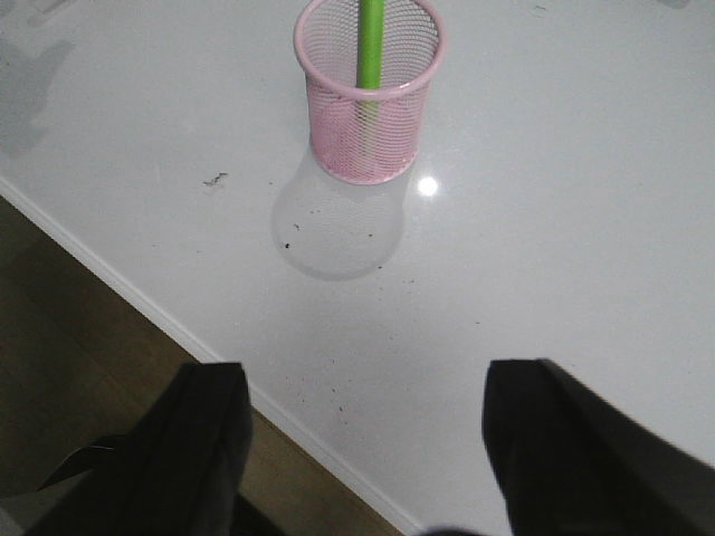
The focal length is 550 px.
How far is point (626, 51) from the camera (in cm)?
45.3
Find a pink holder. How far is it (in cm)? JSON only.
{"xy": [363, 128], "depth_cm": 33.9}
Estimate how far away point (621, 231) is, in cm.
38.3
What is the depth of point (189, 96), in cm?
42.7
